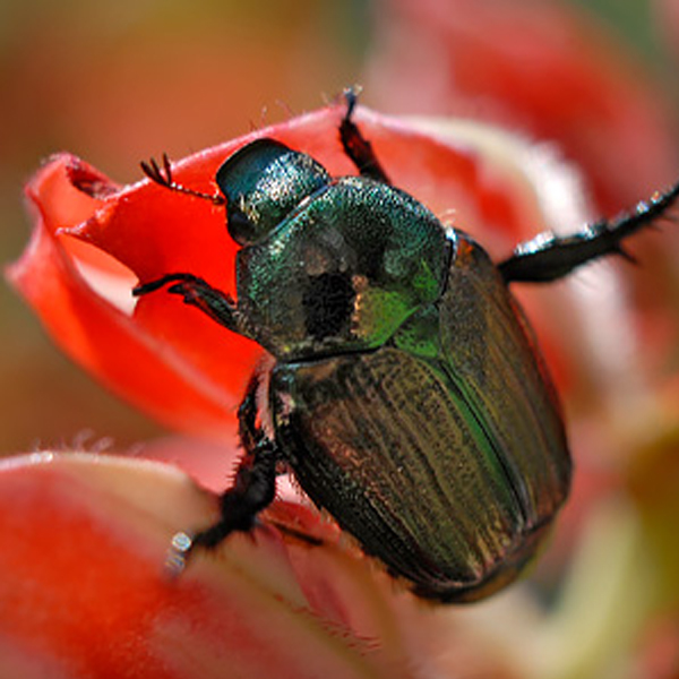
The camera's distance to the surface at (5, 510) comes out to 42 mm.
A string stretched from the surface at (288, 417) to the curled red petal at (199, 246) would measure 4 mm.
The surface at (486, 493) and the surface at (5, 510) sit about 11 mm from each other.
From where the picture was taken, the surface at (249, 311) is about 47 mm away.
